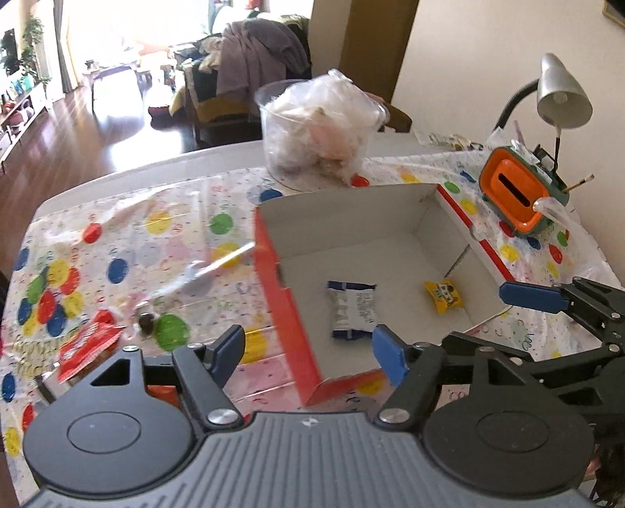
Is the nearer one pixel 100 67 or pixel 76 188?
pixel 76 188

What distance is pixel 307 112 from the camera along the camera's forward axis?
0.381 metres

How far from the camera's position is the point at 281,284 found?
27.7cm

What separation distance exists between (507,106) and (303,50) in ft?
4.919

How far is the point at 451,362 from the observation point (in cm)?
8.9

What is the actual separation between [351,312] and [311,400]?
0.128 meters

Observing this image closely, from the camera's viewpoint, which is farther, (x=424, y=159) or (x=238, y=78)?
(x=238, y=78)

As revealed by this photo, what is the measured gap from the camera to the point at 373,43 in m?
1.819

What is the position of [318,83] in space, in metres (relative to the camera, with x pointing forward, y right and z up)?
(0.396, 0.014, 0.276)

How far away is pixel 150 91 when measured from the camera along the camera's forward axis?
266.6 cm

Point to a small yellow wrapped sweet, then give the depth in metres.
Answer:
(443, 297), 0.378 metres

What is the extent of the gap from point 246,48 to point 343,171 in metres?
1.540

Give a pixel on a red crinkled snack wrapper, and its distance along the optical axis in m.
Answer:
(88, 348), 0.229 m

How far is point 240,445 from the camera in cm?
5.0

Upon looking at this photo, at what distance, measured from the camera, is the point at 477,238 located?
0.352 m

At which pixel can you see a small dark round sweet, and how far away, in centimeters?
[147, 321], 31.9 centimeters

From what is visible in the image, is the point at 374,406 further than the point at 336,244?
No

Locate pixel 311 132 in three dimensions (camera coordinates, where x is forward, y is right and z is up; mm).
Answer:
(411, 4, 193)

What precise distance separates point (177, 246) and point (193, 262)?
43 millimetres

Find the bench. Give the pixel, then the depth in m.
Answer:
(129, 249), 0.389 m

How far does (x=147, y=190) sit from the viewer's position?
0.471m

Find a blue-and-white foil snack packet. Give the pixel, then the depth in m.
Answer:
(354, 309), 0.358 m
